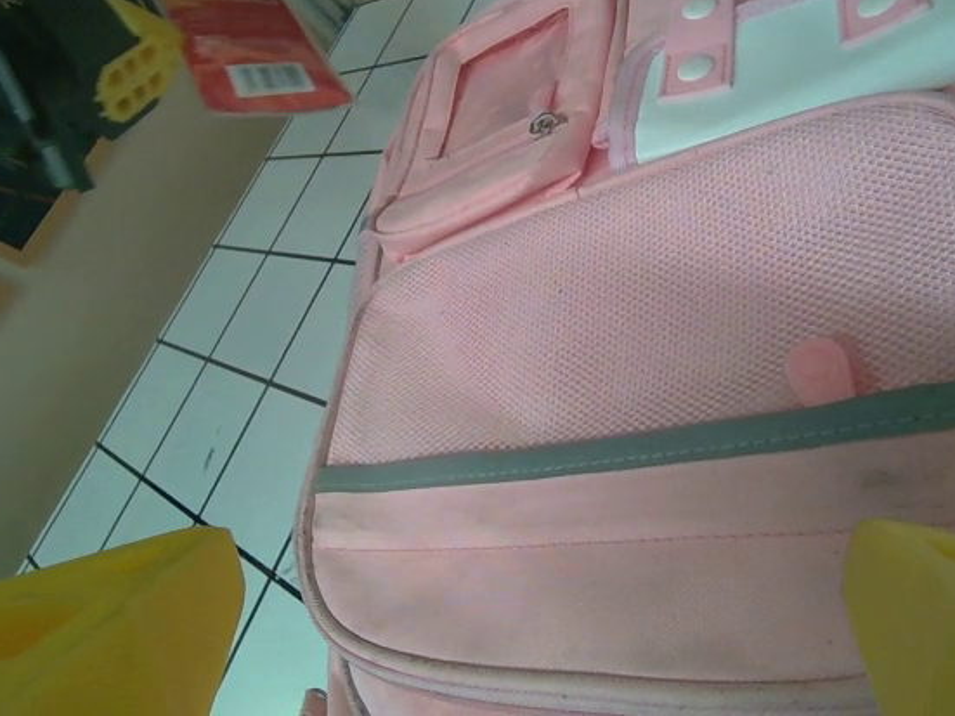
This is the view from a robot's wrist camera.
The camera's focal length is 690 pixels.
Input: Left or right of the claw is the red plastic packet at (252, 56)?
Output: The answer is left.
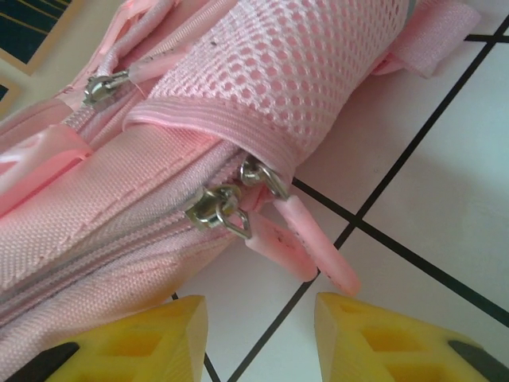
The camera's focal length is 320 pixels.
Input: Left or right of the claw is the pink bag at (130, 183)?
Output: The answer is left.
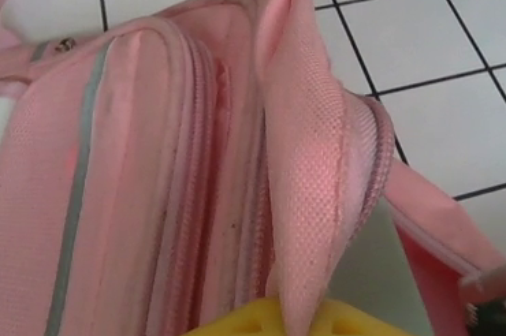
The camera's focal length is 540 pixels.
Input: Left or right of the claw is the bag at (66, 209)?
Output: The answer is left.
